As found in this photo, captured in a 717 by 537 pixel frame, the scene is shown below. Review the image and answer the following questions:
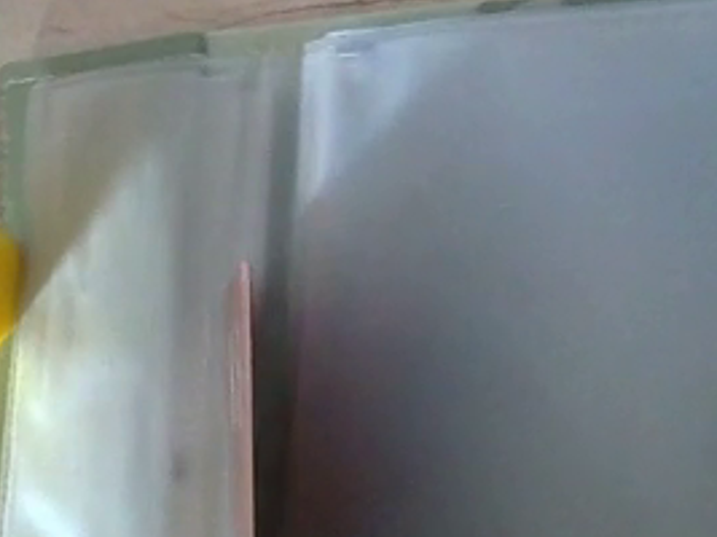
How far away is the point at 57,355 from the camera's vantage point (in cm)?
16.3

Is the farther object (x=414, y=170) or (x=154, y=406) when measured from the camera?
(x=154, y=406)

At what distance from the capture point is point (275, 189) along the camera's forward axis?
0.13 m

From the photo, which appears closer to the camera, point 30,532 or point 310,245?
point 310,245

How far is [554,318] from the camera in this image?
99mm

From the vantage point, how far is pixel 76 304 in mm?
160

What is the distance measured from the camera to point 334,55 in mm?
124

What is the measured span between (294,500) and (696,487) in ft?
0.16

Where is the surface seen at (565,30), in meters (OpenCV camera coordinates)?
(0.019, -0.022, 0.101)

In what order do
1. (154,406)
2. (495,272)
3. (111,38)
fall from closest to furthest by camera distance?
(495,272), (154,406), (111,38)

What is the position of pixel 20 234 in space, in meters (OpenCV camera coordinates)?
(-0.058, -0.006, 0.176)

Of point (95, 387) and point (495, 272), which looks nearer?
point (495, 272)

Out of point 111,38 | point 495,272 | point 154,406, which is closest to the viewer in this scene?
point 495,272

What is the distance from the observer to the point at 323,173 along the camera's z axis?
121 mm

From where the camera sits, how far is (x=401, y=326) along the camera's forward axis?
0.368 feet

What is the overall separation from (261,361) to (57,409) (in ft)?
0.15

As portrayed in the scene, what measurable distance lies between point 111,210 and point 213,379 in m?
0.03

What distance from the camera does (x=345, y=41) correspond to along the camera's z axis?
125mm

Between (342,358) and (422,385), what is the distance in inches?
0.47

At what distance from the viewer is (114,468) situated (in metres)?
0.14

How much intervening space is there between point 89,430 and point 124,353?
0.040ft

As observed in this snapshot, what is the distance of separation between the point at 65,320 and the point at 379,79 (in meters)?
0.07

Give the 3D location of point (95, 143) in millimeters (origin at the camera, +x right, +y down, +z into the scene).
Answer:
(-40, -19, 159)
